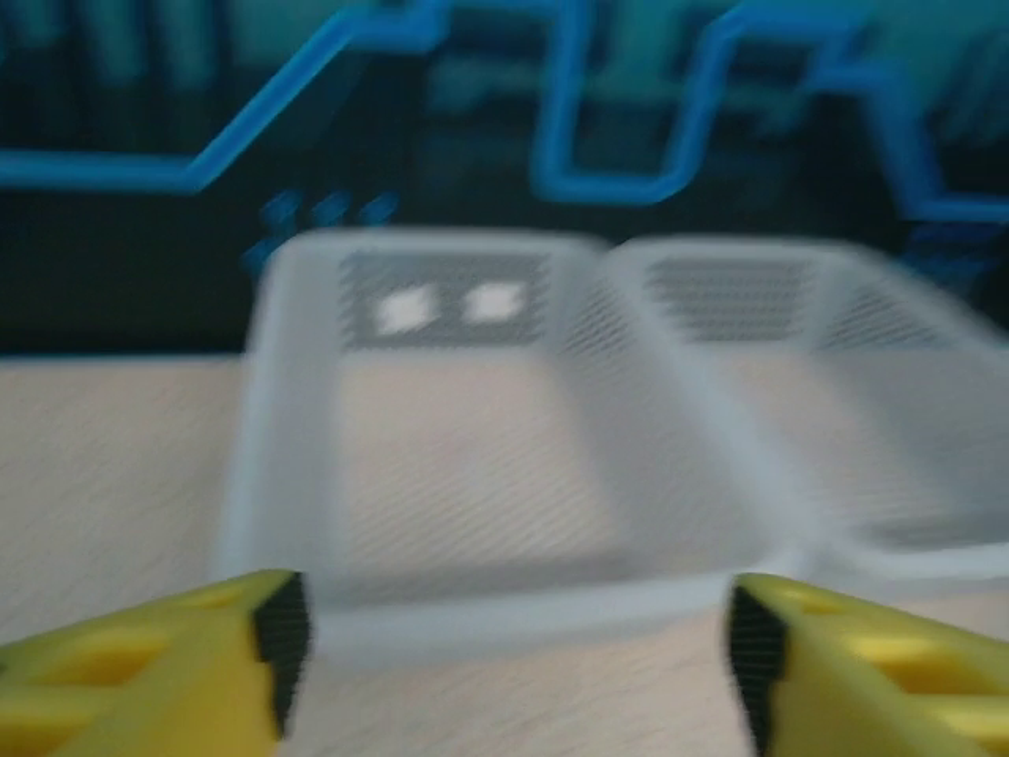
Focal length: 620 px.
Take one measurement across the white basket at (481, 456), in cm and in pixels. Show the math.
True size: about 25.4 cm
Opposite edges: (235, 452), (714, 438)
Size in the image = sqrt((714 - 235)^2 + (452 - 438)^2) = 479 px
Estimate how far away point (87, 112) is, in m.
0.409
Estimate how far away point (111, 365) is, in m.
0.486
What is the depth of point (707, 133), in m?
0.503
